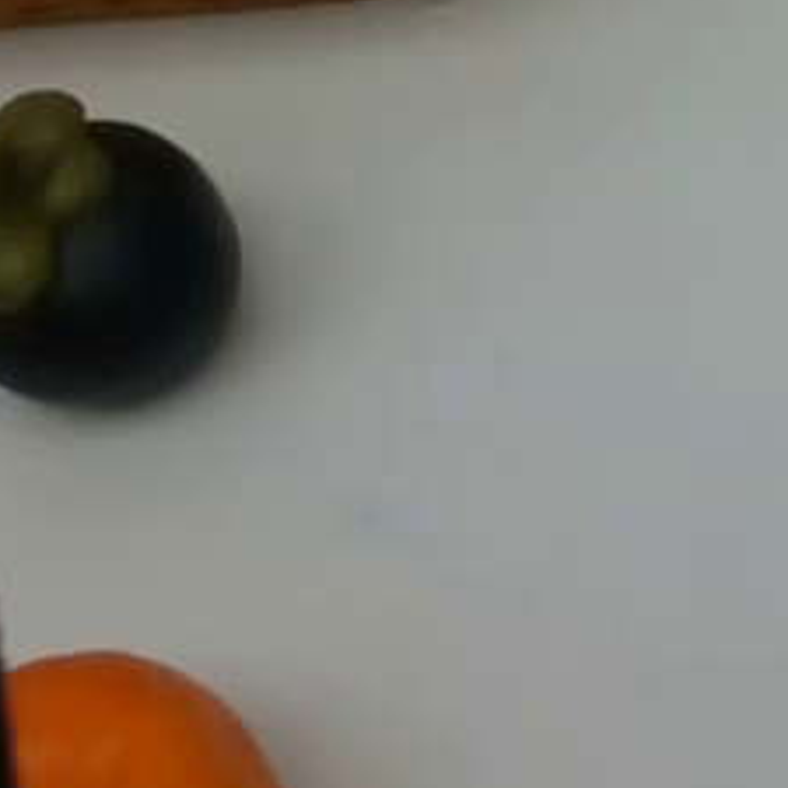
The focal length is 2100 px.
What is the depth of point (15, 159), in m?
0.446
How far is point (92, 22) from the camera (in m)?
0.568
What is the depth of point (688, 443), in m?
0.459
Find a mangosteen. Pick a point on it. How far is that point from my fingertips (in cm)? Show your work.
Where the fingertips would meet: at (764, 667), depth: about 12.0 cm
Mangosteen: at (85, 236), depth: about 44.3 cm
Forward = object depth - fingertip depth = 44.3 - 12.0 = 32.3 cm
Right of the fingertips: about -13.0 cm
Down from the fingertips: about -0.8 cm
Straight-line distance = sqrt(forward^2 + right^2 + down^2) = sqrt(32.3^2 + (-13.0)^2 + (-0.8)^2) = 34.8 cm
